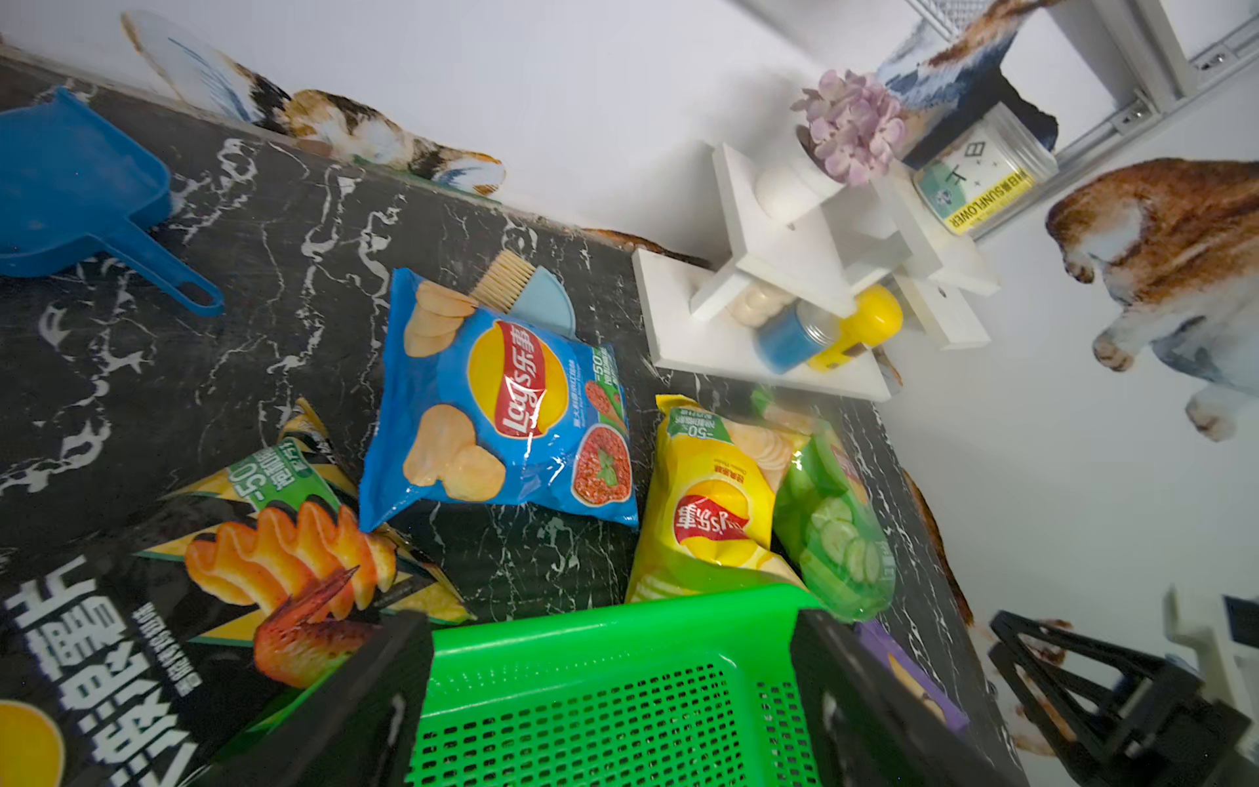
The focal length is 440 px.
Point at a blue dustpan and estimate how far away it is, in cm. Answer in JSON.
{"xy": [102, 184], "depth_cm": 28.9}
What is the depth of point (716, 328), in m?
0.56
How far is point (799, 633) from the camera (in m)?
0.09
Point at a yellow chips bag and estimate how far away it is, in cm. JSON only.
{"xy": [723, 460], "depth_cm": 37.6}
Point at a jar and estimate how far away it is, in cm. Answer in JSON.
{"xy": [990, 168], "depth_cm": 41.7}
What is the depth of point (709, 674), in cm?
37.0
